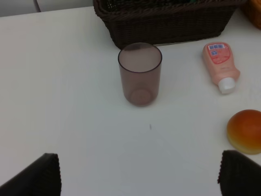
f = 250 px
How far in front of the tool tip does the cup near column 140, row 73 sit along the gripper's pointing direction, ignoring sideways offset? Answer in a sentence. In the pointing direction, the distance still to close between the jaws and the cup near column 140, row 73 is 24.1 cm.
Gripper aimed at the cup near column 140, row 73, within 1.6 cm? No
